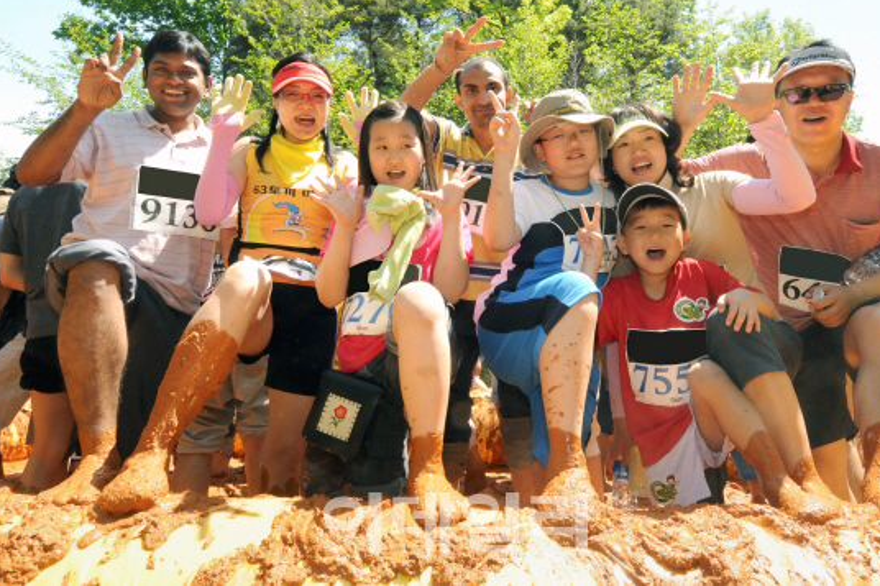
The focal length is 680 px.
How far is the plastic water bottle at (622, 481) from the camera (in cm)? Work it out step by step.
Edges: (620, 459), (621, 508)
Actual span ~ 23.4 cm
Span in pixels = sqrt((621 - 620)**2 + (508 - 459)**2) = 49 px
Depth = focal length * actual span / span in pixels = 680 * 23.4 / 49 = 324.7 cm
